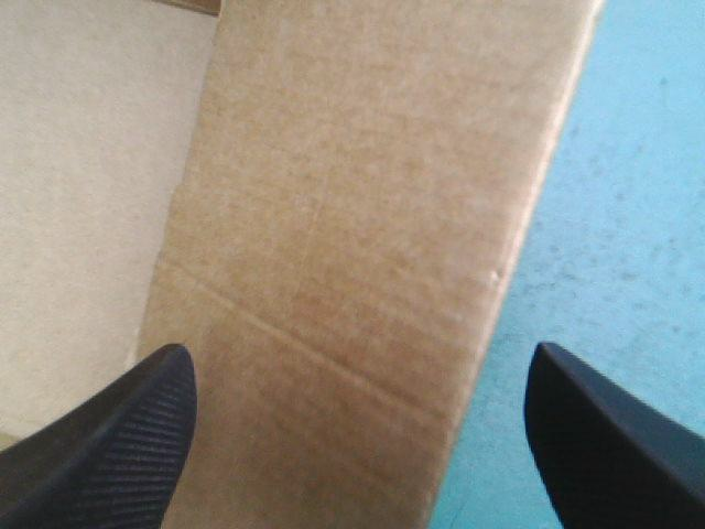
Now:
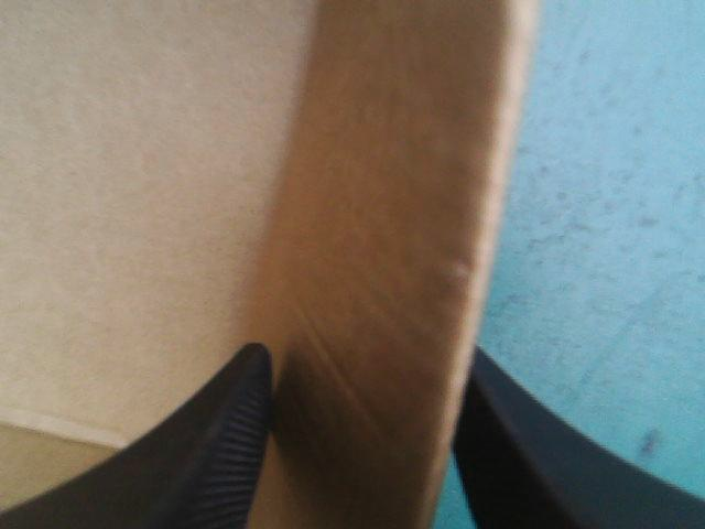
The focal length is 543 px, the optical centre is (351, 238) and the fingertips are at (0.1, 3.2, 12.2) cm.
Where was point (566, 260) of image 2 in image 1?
[557, 305]
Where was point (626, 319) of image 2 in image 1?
[609, 361]
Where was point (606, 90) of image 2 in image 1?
[593, 161]
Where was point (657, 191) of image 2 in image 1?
[636, 250]
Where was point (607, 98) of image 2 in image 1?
[594, 167]
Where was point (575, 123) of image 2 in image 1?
[566, 187]
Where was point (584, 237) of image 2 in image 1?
[573, 286]
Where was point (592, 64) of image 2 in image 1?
[581, 138]
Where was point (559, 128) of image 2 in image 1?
[552, 190]
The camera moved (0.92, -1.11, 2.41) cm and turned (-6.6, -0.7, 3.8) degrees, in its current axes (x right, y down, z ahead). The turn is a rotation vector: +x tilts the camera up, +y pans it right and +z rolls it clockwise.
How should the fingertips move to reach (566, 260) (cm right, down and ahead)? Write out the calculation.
In image 1: (557, 305)
Lens distortion: small
Without the rotation = (557, 305) rotated by (6.6, 0.7, -3.8) degrees = (565, 228)
Disparity in y = 228 − 260 = -32 px
Pixels from centre = 228 − 238 = -10 px
Depth = (focal length × move down − pixels from centre × move ahead) / disparity = (543 × (-1.11) − (-10) × 2.41) / (-32) = (-602.73 − (-24.1)) / (-32) = -578.63 / (-32) = 18.1 cm
Right of the camera = (x − centre x) × depth / focal length = (566 − 351) × 18.1 / 543 = 7.2 cm
Down from the camera = (y − centre y) × depth / focal length = (260 − 238) × 18.1 / 543 = 0.7 cm
Offset = (right, down, depth) − fingertips = (7.2, 0.7, 18.1) − (0.1, 3.2, 12.2) = (7.1, -2.5, 5.9) cm
Between the fingers? no
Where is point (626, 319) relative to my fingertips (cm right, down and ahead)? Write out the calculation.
In image 1: (609, 361)
Lens distortion: small
Without the rotation = (609, 361) rotated by (6.6, 0.7, -3.8) degrees = (618, 280)
Disparity in y = 280 − 319 = -39 px
Pixels from centre = 280 − 238 = 42 px
Depth = (focal length × move down − pixels from centre × move ahead) / disparity = (543 × (-1.11) − 42 × 2.41) / (-39) = (-602.73 − 101.22) / (-39) = -703.95 / (-39) = 18.1 cm
Right of the camera = (x − centre x) × depth / focal length = (626 − 351) × 18.1 / 543 = 9.2 cm
Down from the camera = (y − centre y) × depth / focal length = (319 − 238) × 18.1 / 543 = 2.7 cm
Offset = (right, down, depth) − fingertips = (9.2, 2.7, 18.1) − (0.1, 3.2, 12.2) = (9.1, -0.5, 5.9) cm
Between the fingers? no
